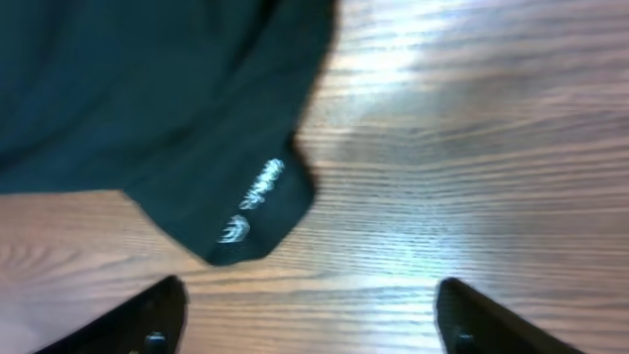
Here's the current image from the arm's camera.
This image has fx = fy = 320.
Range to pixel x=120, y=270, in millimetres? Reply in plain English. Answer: The estimated depth of pixel x=120, y=270 from the camera is 293 mm.
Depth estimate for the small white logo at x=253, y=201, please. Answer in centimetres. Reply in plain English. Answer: The z-distance from the camera to the small white logo at x=253, y=201 is 20.8 cm.
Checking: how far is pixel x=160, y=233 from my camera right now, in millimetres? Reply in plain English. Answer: From the lens, pixel x=160, y=233 is about 257 mm away.
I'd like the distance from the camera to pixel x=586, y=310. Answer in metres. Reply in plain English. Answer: In this image, the depth of pixel x=586, y=310 is roughly 0.165 m.
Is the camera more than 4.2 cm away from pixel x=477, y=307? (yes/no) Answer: Yes.
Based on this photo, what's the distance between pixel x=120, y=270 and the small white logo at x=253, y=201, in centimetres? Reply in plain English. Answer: Between pixel x=120, y=270 and the small white logo at x=253, y=201, the distance is 17.8 cm.
